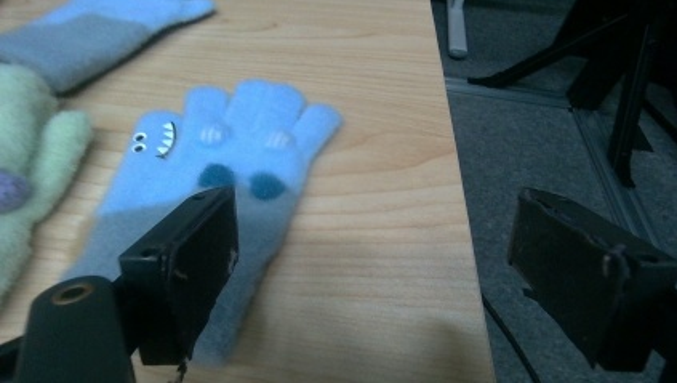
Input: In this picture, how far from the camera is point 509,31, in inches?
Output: 60.6 inches
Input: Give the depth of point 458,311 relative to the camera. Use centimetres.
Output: 11.9 centimetres
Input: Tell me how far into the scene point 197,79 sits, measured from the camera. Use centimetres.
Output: 19.1 centimetres
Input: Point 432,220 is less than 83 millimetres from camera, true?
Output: no
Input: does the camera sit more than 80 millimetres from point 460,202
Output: yes
